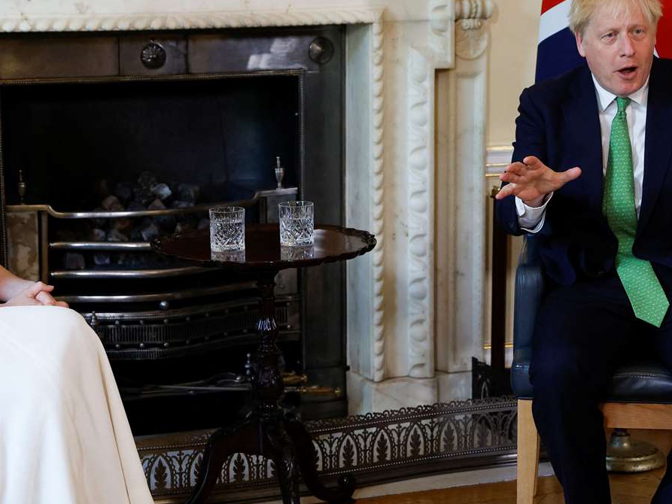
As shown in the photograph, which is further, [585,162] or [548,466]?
[548,466]

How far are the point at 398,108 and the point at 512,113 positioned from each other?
355mm

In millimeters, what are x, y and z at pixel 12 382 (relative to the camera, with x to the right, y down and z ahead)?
(-559, 225, 2279)

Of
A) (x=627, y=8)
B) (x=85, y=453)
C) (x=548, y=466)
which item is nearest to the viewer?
(x=85, y=453)

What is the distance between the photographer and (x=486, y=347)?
12.9ft

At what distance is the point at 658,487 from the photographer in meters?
2.94

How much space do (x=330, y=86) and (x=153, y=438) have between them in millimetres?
1119

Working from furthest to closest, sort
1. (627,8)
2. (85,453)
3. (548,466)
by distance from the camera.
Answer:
(548,466) → (627,8) → (85,453)

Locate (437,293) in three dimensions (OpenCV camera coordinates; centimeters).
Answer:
(30, 12, 386)

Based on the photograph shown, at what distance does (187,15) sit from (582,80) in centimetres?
112

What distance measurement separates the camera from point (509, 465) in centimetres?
335

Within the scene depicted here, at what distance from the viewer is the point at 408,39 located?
3.69 metres

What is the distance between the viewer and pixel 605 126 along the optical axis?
9.40 ft

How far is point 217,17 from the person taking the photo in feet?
11.5

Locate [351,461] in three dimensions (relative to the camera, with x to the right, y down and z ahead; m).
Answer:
(0.04, 0.52, 3.26)

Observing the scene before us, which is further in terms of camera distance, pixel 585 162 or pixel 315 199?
pixel 315 199

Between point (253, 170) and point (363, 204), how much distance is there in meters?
0.37

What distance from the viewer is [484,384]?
12.3ft

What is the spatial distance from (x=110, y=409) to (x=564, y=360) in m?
0.91

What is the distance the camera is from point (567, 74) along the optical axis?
2915mm

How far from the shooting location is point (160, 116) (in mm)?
3854

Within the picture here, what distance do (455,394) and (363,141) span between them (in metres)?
0.80

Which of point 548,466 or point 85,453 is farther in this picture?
point 548,466
